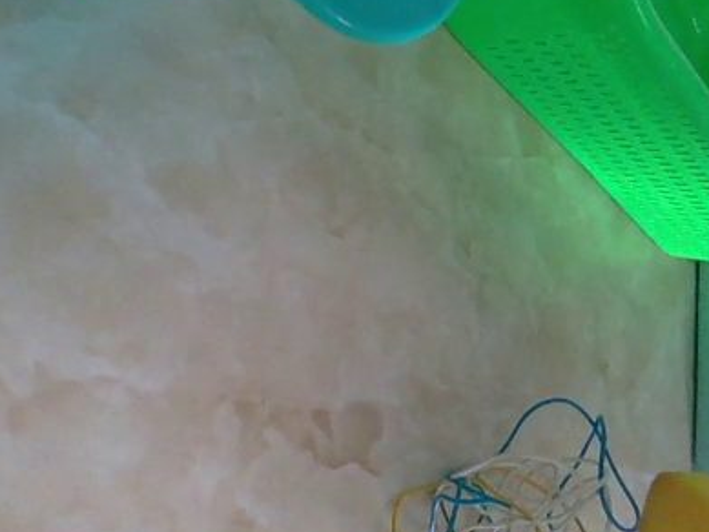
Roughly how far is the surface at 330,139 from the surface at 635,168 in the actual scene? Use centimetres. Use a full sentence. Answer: The direct distance between the surface at 330,139 and the surface at 635,168 works out to 19.0 cm.
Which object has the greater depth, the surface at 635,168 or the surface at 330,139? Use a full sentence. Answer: As for the surface at 635,168 and the surface at 330,139, the farther away is the surface at 635,168.
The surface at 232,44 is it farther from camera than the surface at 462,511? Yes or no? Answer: No
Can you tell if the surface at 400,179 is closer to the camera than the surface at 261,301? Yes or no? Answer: No
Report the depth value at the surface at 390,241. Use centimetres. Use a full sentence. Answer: The surface at 390,241 has a depth from the camera of 29.7 cm.
